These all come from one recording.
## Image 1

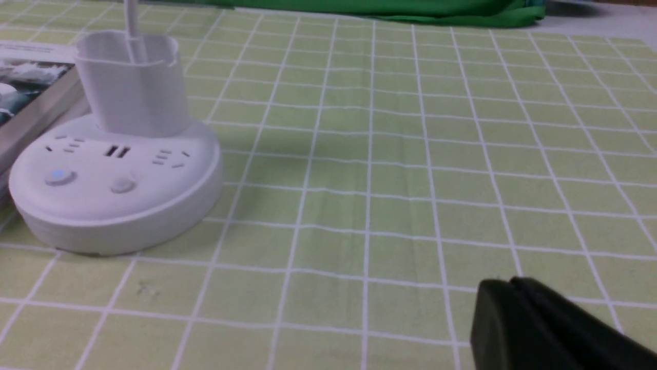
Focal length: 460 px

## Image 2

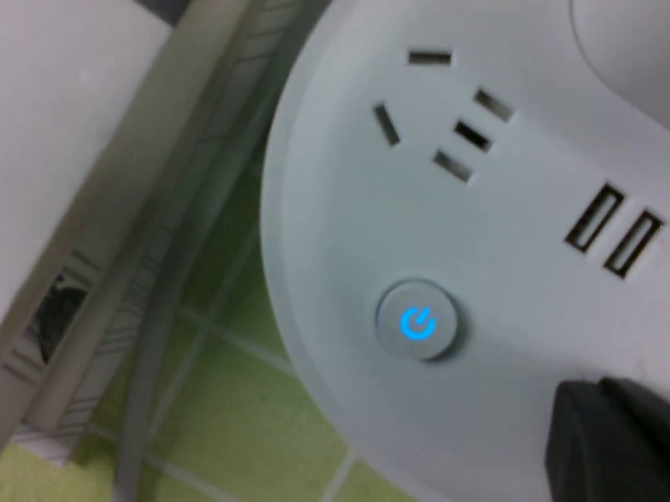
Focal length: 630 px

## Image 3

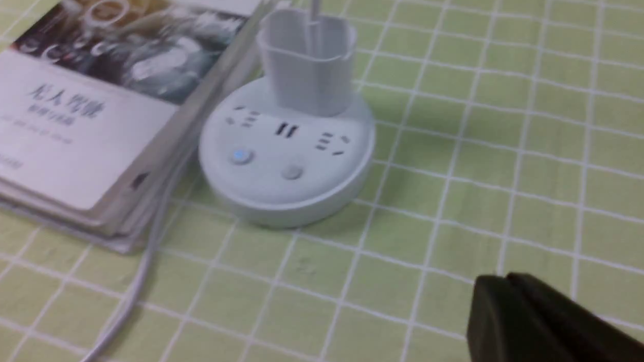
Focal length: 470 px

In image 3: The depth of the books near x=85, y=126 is 35.9 centimetres.
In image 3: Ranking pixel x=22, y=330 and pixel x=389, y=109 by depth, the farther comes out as pixel x=389, y=109.
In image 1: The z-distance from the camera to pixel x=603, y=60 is 55.3 centimetres.
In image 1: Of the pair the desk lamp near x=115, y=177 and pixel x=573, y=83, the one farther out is pixel x=573, y=83.
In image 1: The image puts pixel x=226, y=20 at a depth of 59.3 centimetres.
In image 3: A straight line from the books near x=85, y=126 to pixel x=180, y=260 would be 12.7 centimetres long.
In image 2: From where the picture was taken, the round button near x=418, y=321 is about 11.9 centimetres away.
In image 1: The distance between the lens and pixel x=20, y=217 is 31.3 centimetres.
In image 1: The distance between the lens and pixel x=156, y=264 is 28.9 centimetres.
